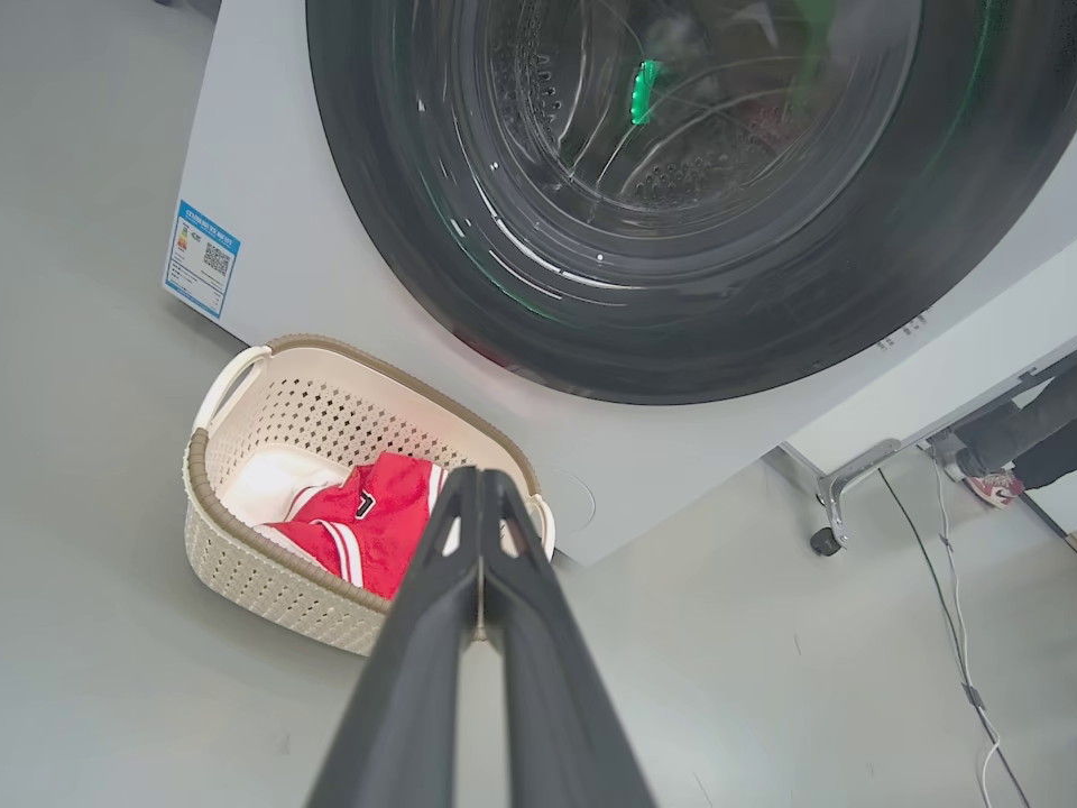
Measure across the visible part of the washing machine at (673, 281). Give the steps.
Actual span ~ 67.0 cm
Endpoints: (164, 281), (960, 281)
Apparent span = 960 - 164 = 796 px
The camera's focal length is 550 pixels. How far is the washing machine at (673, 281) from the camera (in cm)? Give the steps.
Depth = focal length * actual span / apparent span = 550 * 67.0 / 796 = 46.3 cm
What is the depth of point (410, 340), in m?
0.534
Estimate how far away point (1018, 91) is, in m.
0.289
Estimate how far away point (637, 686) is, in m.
0.621
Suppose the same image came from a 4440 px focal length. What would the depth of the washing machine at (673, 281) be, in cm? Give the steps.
Depth = focal length * actual span / apparent span = 4440 * 67.0 / 796 = 373.7 cm
